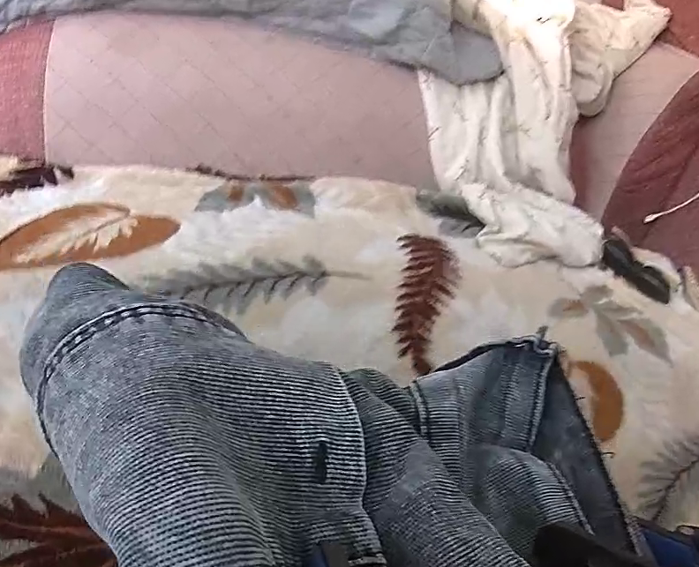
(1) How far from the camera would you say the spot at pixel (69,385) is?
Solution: 124 mm
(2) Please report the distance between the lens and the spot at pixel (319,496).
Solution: 125 mm
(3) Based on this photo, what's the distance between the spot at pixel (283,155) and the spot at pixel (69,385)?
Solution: 478 mm
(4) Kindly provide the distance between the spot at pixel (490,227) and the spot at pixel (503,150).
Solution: 113 mm
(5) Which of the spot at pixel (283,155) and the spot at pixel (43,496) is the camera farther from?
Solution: the spot at pixel (283,155)
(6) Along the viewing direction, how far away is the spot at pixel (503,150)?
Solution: 626 mm
